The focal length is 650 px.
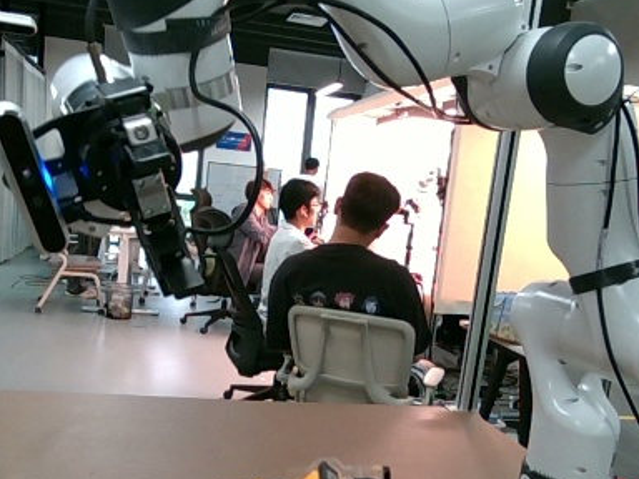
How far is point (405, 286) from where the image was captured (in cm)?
221.9

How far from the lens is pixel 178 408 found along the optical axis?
4.574ft

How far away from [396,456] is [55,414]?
69.4cm

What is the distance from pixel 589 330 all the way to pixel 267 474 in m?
0.602

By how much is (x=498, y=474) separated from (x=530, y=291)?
0.503 metres

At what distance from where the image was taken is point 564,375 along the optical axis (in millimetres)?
844

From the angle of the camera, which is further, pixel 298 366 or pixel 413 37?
pixel 298 366

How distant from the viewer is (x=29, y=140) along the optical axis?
0.426 meters

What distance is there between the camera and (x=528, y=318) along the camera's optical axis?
865 mm

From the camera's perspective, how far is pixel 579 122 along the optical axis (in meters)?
0.704

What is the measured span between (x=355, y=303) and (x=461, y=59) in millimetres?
1554

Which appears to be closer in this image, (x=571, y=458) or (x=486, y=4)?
(x=486, y=4)

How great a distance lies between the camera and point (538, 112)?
704 mm

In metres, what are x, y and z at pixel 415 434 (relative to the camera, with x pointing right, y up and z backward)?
(0.210, -0.429, -1.385)

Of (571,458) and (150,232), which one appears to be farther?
(571,458)

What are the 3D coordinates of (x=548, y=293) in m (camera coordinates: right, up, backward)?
(0.301, -0.072, -0.855)

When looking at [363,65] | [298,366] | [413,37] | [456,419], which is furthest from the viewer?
[298,366]

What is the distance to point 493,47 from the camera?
0.703 meters

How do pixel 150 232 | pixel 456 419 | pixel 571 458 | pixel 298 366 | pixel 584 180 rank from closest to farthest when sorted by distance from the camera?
pixel 150 232 < pixel 584 180 < pixel 571 458 < pixel 456 419 < pixel 298 366

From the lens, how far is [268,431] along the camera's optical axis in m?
1.315

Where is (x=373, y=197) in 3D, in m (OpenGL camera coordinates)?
(0.196, 0.150, -2.396)

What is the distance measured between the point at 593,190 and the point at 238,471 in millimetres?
737

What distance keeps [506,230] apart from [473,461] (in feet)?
1.883
